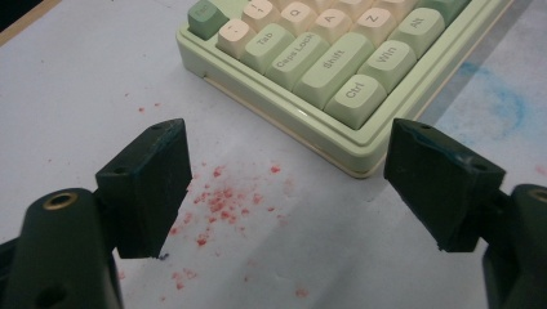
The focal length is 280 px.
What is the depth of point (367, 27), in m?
0.132
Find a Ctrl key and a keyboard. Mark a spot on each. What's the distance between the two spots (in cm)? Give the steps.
Ctrl key: at (354, 103), depth: about 11.6 cm
Keyboard: at (337, 66), depth: about 12.6 cm
Offset in the image plane: about 1.9 cm
Depth offset = 12.6 - 11.6 = 1.0 cm
Distance = sqrt(offset in the image plane^2 + depth offset^2) = sqrt(1.9^2 + 1.0^2) = 2.1 cm
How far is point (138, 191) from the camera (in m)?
0.071
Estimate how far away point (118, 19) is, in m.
0.258
